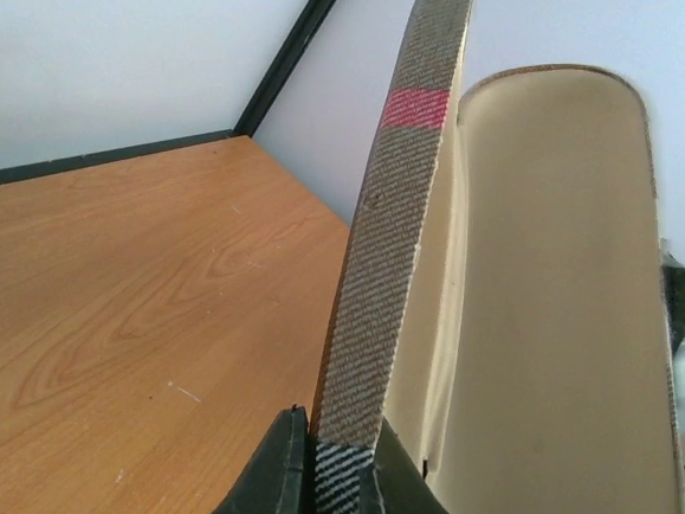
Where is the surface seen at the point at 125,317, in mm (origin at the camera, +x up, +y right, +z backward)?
(-56, -200, -418)

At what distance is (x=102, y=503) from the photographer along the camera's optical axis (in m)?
0.303

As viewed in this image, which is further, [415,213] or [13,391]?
[13,391]

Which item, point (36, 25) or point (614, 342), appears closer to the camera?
point (614, 342)

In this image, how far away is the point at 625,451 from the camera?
0.124 metres

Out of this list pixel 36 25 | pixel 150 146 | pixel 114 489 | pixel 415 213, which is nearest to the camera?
pixel 415 213

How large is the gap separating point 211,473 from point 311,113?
2.105 ft

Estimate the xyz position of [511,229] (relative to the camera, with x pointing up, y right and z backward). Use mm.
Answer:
(9, 57, -157)

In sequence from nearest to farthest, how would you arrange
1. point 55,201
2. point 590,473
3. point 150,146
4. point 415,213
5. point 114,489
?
point 415,213 → point 590,473 → point 114,489 → point 55,201 → point 150,146

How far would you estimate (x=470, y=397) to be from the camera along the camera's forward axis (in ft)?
0.458

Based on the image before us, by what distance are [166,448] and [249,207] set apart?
1.280ft

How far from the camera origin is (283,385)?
1.565ft

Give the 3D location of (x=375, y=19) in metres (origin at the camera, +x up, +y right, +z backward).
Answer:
(0.383, 0.053, -0.757)

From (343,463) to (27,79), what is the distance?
50.7 cm

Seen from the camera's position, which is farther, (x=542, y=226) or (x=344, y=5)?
(x=344, y=5)

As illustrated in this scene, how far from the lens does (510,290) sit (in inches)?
5.88

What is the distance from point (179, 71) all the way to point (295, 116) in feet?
0.888

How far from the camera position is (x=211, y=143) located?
74.2cm

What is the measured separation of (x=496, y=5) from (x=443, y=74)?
727 mm

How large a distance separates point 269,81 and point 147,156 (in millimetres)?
303

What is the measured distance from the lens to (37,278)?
1.277 ft

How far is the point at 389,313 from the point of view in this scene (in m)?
0.073

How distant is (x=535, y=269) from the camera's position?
15.1cm
